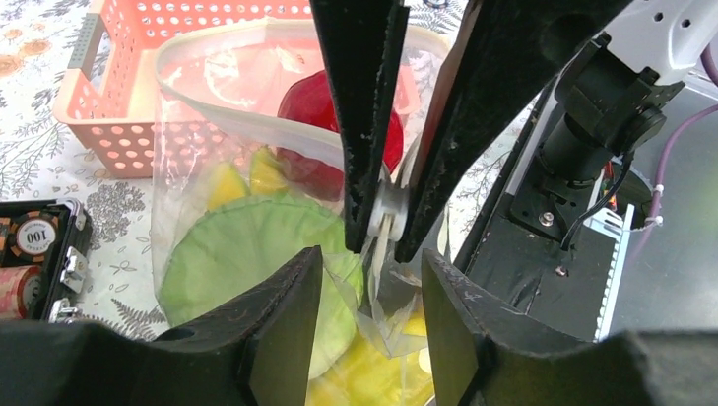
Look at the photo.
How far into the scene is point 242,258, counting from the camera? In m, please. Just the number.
0.19

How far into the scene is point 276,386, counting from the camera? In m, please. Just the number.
0.08

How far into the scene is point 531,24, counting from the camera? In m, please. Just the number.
0.07

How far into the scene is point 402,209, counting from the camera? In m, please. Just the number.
0.11

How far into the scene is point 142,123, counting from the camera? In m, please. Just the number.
0.34

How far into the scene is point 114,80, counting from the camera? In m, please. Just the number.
0.42

